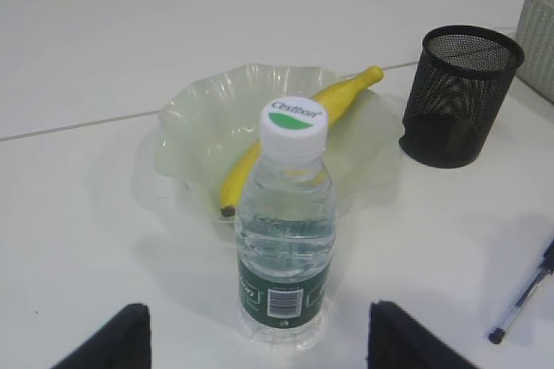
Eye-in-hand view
finger alignment to the plate at (194,105) ... Left by 0.06 meters, up by 0.01 meters
the bottle at (286,229) L/R of the fingertips ... Right
the plate at (194,105) depth along approach from the gripper tips ... 0.35 meters
the bottle at (286,229) forward offset from the fingertips along the approach axis ... 0.12 meters
